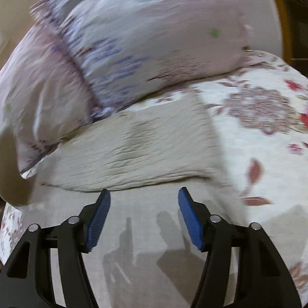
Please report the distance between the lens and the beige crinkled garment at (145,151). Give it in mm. 229 millimeters
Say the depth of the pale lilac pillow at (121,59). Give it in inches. 9.7 inches
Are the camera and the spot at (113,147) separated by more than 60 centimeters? nope
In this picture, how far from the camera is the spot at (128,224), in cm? 17.4 centimeters
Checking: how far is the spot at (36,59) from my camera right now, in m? 0.203 meters
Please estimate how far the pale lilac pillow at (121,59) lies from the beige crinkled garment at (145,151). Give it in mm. 196 millimeters
